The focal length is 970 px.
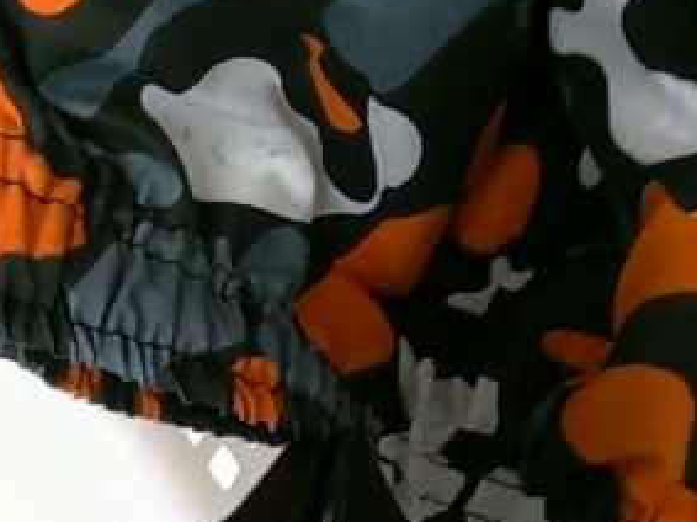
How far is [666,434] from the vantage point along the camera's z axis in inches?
5.23

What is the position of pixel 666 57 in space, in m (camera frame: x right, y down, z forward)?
(0.047, -0.030, 0.143)

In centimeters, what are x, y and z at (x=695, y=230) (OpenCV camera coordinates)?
(5.0, -0.4, 13.8)

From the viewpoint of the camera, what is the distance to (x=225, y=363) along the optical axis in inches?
4.90

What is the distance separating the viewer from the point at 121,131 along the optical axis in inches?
4.94

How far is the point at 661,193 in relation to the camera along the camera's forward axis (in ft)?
0.467

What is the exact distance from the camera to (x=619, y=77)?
14.6 cm

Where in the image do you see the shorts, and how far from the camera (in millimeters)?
(641, 176), 145 millimeters

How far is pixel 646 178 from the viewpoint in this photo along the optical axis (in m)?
0.144

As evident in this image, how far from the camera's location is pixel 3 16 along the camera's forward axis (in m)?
0.122

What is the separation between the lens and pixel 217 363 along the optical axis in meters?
0.124
